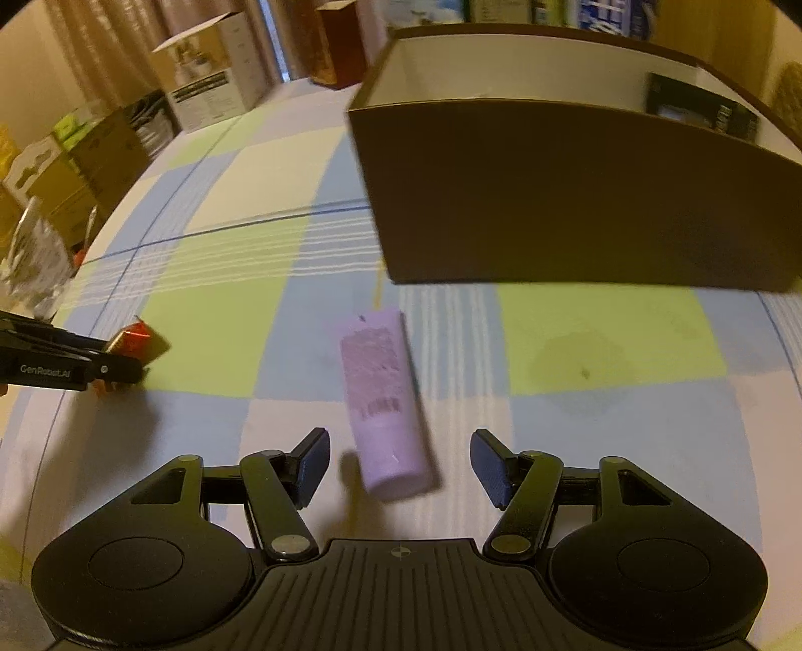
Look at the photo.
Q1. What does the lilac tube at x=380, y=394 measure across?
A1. It measures about 3.1 cm.

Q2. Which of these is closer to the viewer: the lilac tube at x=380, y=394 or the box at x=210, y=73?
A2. The lilac tube is nearer.

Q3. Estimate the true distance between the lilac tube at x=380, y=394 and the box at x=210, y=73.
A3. I get 59.8 cm.

